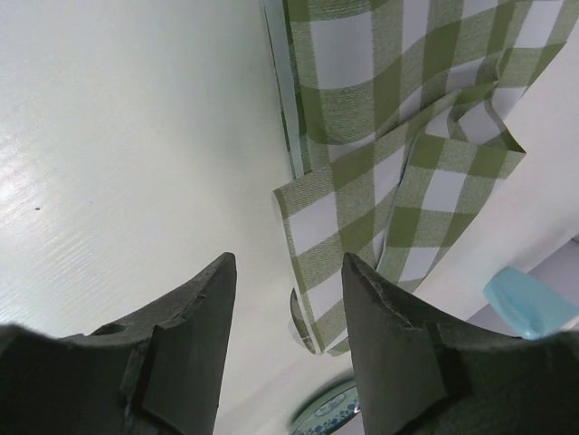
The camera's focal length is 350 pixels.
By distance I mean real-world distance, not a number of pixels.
need distance point (329, 186) to point (346, 196)
0.014 m.
need distance point (90, 58) to point (412, 194)
Options: 0.291 m | 0.161 m
0.161 m
need distance point (100, 120) to point (436, 138)
Options: 0.087 m | 0.158 m
0.158 m
If you measured from the camera, how much farther would point (412, 194) be than point (100, 120)?
Options: 0.082 m | 0.052 m
0.052 m
whats closer to the camera point (329, 186) or point (436, 138)
Options: point (329, 186) | point (436, 138)
point (329, 186)
What's the depth to point (268, 277)?
Options: 0.561 m | 0.120 m | 0.259 m
0.259 m
How far back from the lens is point (90, 58)?
Options: 0.070 m | 0.232 m | 0.128 m
0.128 m
Give the depth of point (346, 196) relative to the camera.
Options: 0.160 m | 0.296 m
0.160 m
